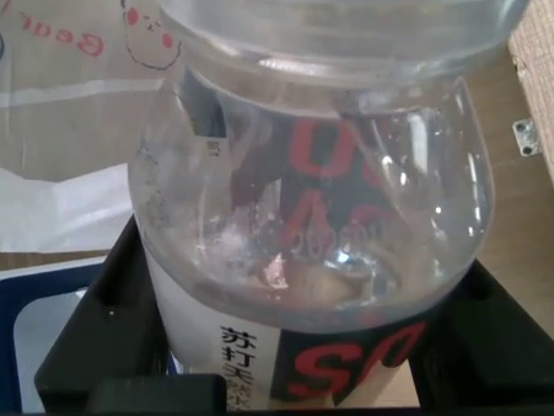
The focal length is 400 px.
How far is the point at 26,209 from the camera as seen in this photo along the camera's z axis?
16.1 cm

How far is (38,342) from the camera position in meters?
0.16

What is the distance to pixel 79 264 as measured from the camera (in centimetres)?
17.7

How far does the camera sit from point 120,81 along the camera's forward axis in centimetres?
27.9

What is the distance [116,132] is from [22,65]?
7.0 centimetres

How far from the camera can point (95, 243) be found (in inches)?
6.92

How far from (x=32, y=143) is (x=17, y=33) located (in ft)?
0.24

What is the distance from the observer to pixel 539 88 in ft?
0.77

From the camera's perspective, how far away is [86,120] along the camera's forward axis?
0.843 ft

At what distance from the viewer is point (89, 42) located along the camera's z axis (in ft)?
0.88

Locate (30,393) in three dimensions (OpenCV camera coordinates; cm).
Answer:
(-10.0, 7.5, 15.1)

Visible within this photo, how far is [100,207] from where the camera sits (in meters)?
0.17

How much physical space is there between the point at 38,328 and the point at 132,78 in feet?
0.64

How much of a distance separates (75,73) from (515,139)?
11.57 inches

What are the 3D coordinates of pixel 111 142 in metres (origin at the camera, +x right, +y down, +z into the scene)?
(-0.116, -0.046, 0.266)

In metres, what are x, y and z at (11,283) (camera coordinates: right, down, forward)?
(-0.111, 0.032, 0.155)

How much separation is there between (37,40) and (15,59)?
0.84 inches

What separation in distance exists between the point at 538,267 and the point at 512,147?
0.258 ft
